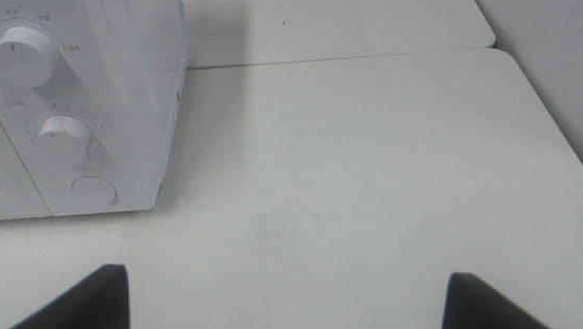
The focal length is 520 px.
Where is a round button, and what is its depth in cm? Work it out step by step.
Position in the image: (25, 56)
Edge pixels: (12, 82), (38, 30)
Size in pixels = sqrt((38 - 12)^2 + (82 - 30)^2) = 58 px
Real size: about 4.0 cm
Depth = focal length * real size / size in pixels = 520 * 4.0 / 58 = 35.9 cm
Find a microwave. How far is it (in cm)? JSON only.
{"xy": [73, 37], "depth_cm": 35.4}
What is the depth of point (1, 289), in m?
0.443
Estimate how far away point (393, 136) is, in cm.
54.7
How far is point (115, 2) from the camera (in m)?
0.398
